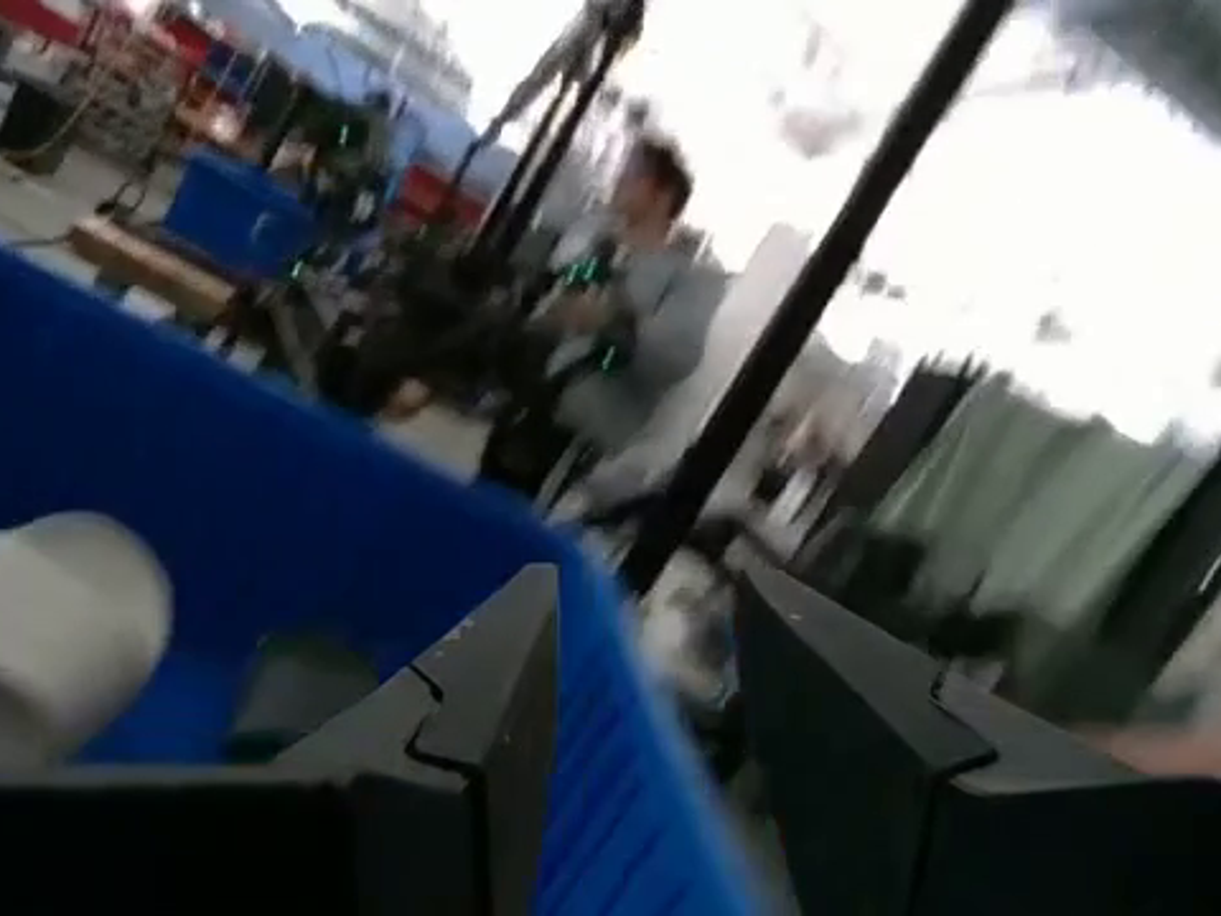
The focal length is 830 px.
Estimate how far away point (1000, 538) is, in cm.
287.9
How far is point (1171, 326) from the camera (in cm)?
357.0
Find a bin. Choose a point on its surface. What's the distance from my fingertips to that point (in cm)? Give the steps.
Where the fingertips would meet: at (664, 609), depth ≈ 11.0 cm
Bin: at (235, 215), depth ≈ 197.3 cm
Forward = object depth - fingertip depth = 197.3 - 11.0 = 186.3 cm
Right of the fingertips ≈ -85.8 cm
Down from the fingertips ≈ -62.0 cm
Total distance = sqrt(forward^2 + right^2 + down^2) = sqrt(186.3^2 + (-85.8)^2 + (-62.0)^2) = 214.3 cm
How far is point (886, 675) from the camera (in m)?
0.07
